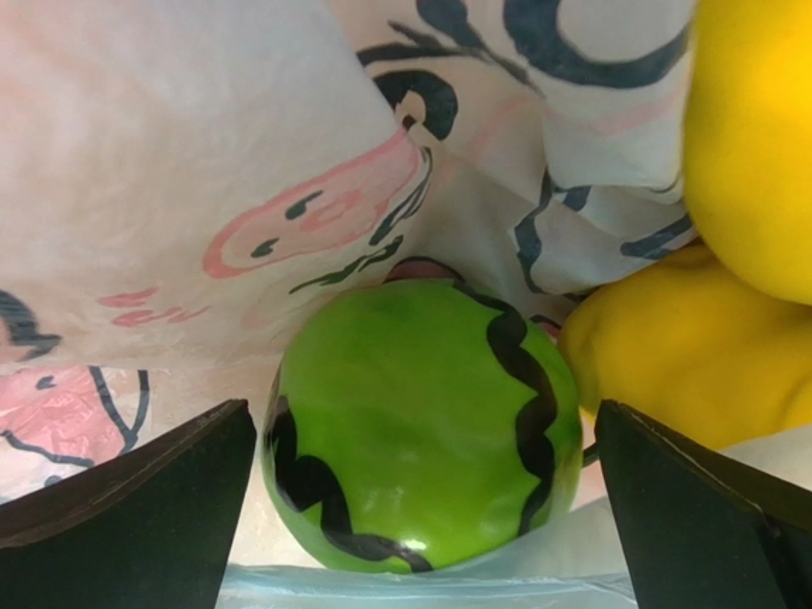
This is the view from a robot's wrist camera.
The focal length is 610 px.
Query: If I'm looking through this camera, how far away is the green fruit at (421, 460)?
Result: ~13 cm.
